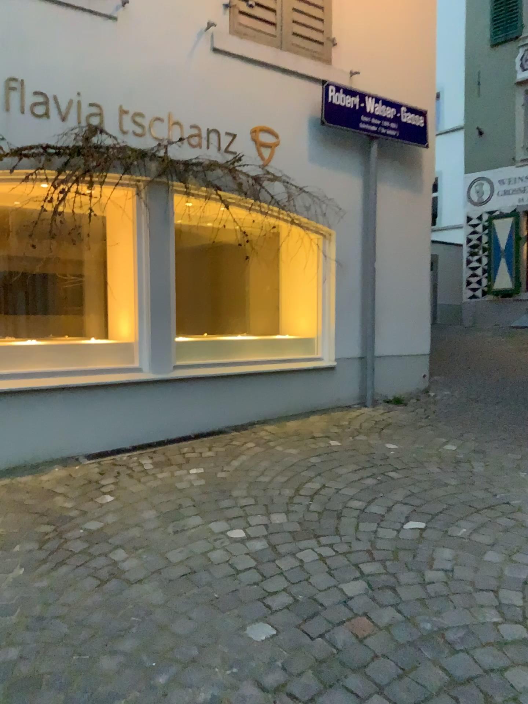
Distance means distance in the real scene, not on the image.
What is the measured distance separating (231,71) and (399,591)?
12.3 ft

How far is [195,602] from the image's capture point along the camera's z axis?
216cm

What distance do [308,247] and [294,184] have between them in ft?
1.69

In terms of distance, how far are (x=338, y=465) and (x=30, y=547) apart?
5.82 feet

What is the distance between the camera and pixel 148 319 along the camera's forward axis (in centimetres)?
412

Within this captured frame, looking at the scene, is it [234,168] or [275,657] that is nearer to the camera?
[275,657]

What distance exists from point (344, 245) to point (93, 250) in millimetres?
2151

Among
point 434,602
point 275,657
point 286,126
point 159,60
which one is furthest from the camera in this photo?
point 286,126

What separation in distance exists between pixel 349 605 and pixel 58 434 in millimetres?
2327

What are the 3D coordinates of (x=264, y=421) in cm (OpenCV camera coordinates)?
(1, 60, 455)

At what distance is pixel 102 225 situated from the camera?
13.0ft

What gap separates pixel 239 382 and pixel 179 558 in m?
2.16

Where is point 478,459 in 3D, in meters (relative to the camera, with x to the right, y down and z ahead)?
(1.33, 0.71, 3.60)

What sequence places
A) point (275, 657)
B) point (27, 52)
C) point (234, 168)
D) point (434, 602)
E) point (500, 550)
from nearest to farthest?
1. point (275, 657)
2. point (434, 602)
3. point (500, 550)
4. point (27, 52)
5. point (234, 168)

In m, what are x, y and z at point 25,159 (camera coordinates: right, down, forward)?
(-1.37, -1.06, 3.36)

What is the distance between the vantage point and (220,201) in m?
4.19

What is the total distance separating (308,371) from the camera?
16.0ft

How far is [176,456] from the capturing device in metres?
3.68

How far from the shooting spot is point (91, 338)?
159 inches

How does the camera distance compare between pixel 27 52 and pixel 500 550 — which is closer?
pixel 500 550

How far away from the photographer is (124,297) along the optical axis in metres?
4.16

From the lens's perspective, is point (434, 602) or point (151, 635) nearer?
point (151, 635)

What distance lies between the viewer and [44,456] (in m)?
3.67
